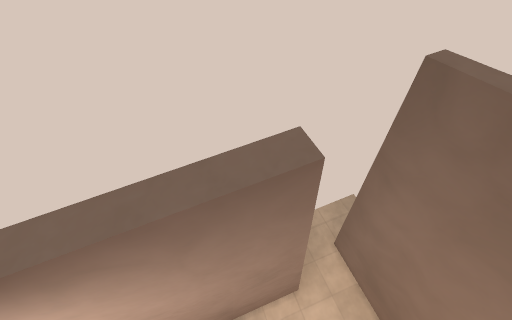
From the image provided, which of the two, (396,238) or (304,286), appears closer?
(396,238)

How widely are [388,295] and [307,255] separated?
944 mm

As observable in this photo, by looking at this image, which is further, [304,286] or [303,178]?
[304,286]

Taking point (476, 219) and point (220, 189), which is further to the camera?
point (476, 219)

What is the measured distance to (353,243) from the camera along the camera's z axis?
2111mm

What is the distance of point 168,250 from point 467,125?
1.18 metres

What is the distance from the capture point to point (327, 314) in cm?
221.0

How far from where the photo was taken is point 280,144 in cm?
64.3

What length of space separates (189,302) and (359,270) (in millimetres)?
1815

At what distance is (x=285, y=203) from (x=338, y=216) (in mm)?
2474

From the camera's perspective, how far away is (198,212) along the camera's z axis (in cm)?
56.9

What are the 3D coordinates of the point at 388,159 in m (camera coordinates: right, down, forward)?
(0.801, -0.003, 1.260)

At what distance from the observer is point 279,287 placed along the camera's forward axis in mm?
1841

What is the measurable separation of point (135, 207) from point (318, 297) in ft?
8.08

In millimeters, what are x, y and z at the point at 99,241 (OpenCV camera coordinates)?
(-384, 200, 511)

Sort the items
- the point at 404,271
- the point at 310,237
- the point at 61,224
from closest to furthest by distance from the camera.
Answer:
the point at 61,224 < the point at 404,271 < the point at 310,237

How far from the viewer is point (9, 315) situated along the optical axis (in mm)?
615

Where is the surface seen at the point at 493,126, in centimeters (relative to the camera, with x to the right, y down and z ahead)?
(83.3, -11.7, 73.1)

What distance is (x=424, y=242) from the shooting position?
47.71 inches

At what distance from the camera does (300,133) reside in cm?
66.3

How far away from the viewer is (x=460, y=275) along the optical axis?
1059mm

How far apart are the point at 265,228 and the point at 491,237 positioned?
93.8cm

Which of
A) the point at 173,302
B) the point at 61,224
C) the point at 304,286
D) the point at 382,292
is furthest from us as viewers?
the point at 304,286
